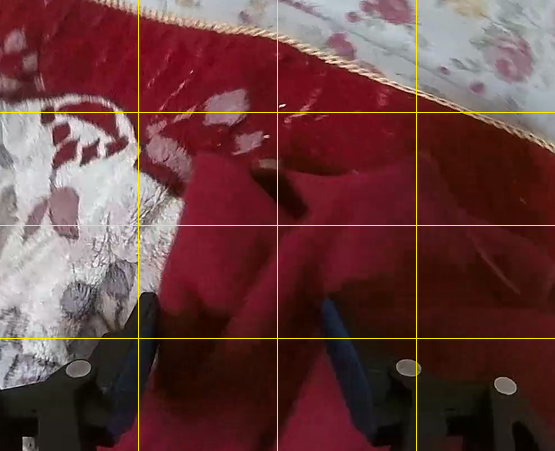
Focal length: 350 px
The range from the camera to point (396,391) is 0.074m.
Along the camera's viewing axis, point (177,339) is 0.117m out.
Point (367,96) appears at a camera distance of 0.201m.
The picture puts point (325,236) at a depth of 0.134m.
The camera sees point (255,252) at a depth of 0.132m.
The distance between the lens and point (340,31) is 0.197m.
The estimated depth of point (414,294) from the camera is 0.125m.
